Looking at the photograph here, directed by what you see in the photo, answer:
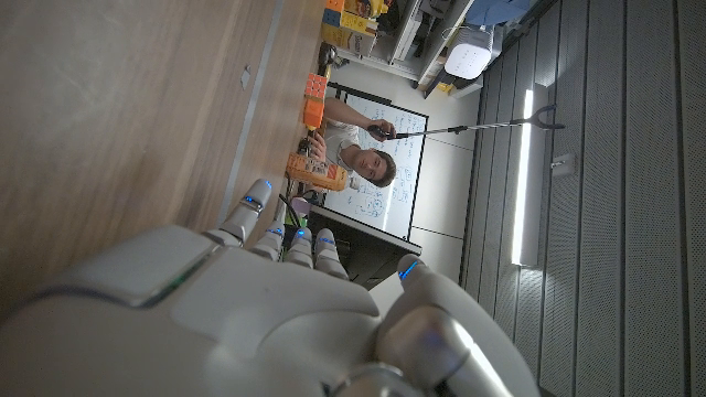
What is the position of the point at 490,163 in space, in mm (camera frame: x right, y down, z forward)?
(1286, -341, 2213)

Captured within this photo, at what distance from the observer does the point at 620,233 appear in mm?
1184

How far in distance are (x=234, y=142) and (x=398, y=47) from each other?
92.82 inches

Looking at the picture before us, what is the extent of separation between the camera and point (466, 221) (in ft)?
7.777

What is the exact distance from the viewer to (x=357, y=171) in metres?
1.407

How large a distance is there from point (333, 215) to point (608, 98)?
172.1 cm

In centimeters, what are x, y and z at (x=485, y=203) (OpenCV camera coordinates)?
(121.4, -0.8, 215.4)

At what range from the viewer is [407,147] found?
2077mm

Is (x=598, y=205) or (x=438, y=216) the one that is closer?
(x=598, y=205)

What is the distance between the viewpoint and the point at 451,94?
98.41 inches

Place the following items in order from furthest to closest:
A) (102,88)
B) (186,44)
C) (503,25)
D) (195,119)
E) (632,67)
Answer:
(503,25) > (632,67) > (195,119) > (186,44) > (102,88)

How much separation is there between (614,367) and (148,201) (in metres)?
1.770

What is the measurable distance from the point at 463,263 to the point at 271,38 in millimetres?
2410

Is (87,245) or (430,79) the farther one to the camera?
(430,79)

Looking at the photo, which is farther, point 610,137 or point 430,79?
point 430,79

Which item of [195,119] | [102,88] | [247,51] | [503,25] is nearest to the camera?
[102,88]

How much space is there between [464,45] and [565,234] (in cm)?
129.3

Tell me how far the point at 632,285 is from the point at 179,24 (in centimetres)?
173.2

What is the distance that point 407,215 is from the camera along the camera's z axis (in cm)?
203.8

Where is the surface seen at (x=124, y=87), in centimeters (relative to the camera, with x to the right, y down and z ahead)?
(-9.4, -4.5, 10.3)

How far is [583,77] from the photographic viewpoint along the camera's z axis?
1.534 metres

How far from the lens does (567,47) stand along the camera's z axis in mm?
1690

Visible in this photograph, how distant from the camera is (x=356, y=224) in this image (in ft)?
2.427
